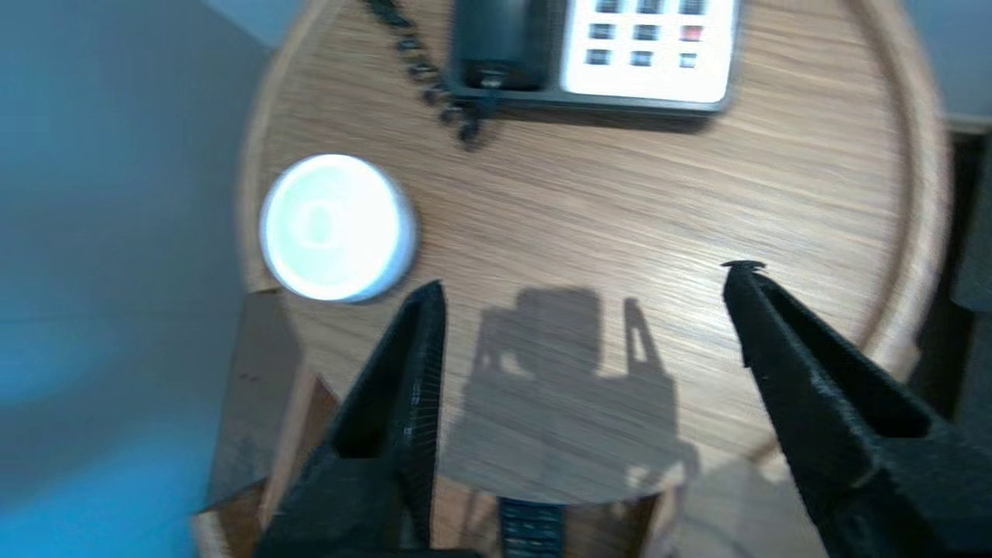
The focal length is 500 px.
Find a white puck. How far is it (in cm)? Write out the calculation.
Pixel: (335, 226)
Endpoints: (334, 301), (344, 154)
Size in the image = √((344 - 334)² + (301 - 154)²) = 147 px
Actual size ≈ 8.2 cm
Distance from the camera = focal length × actual size / size in the image = 500 × 8.2 / 147 = 27.9 cm
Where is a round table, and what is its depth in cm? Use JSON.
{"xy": [620, 193], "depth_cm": 29.7}
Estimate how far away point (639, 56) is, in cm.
26.4
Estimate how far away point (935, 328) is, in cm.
72.4
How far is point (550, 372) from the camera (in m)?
0.303
